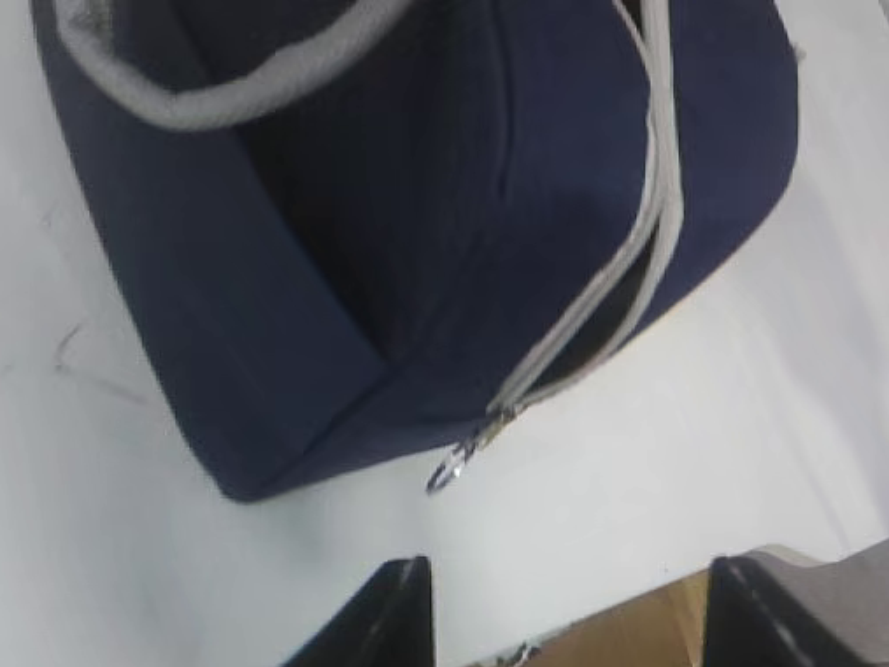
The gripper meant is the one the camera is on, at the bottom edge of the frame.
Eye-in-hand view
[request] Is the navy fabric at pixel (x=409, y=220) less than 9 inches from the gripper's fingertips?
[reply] yes
